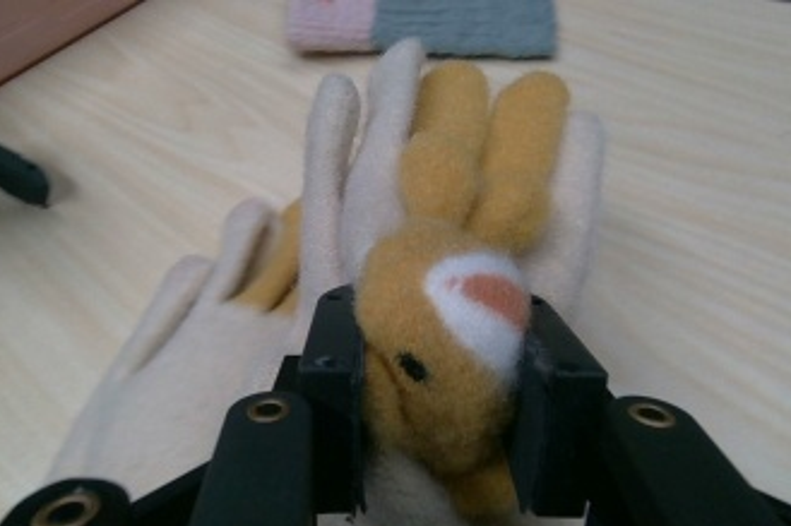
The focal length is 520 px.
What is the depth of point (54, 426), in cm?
19.4
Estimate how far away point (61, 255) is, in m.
0.24
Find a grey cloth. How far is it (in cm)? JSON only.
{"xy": [460, 27], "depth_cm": 28.3}
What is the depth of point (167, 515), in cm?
6.3
